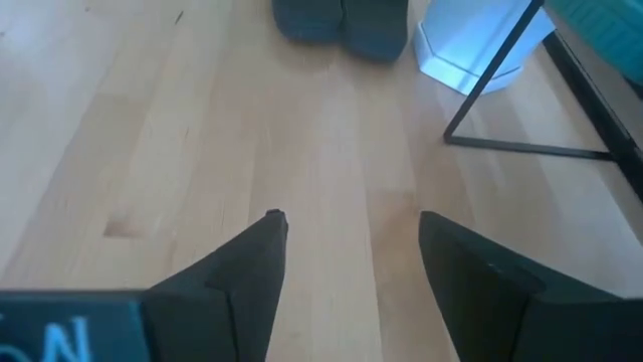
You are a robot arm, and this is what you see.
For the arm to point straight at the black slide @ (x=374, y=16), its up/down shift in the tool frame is 10.0cm up.
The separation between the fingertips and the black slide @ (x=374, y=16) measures 33.5cm.
